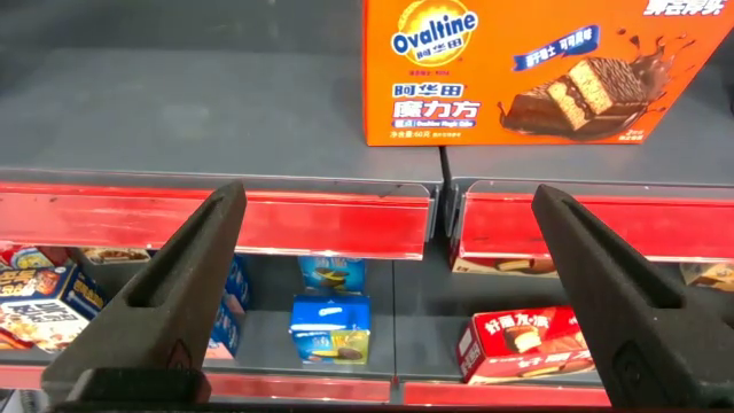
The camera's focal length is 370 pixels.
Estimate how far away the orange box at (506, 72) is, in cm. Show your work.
Physical size ≈ 17.2 cm
Edges: (364, 72), (695, 72)
Apparent size = 695 − 364 = 331 px
Depth = focal length × physical size ÷ apparent size = 370 × 17.2 ÷ 331 = 19.2 cm
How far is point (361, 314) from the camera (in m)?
0.46
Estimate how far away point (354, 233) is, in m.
0.22
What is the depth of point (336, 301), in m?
0.47
